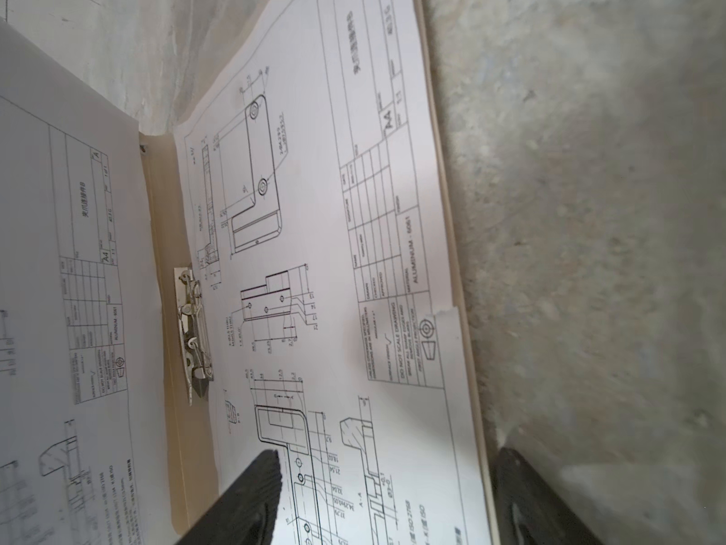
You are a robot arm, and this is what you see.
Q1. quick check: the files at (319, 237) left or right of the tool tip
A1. left

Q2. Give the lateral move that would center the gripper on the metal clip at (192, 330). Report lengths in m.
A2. 0.149 to the left

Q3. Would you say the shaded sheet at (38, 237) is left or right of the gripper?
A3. left

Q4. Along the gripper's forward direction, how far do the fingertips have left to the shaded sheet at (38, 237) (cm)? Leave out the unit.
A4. 7.6

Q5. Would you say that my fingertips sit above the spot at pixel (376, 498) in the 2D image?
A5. yes

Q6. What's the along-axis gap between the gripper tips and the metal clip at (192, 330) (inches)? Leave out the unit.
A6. 5.3

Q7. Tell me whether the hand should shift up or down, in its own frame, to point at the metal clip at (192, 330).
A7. down

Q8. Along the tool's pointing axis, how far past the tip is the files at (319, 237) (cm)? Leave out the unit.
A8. 7.7

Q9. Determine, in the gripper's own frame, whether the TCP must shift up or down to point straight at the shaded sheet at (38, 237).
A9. up

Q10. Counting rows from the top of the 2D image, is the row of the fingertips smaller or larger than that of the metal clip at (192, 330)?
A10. larger

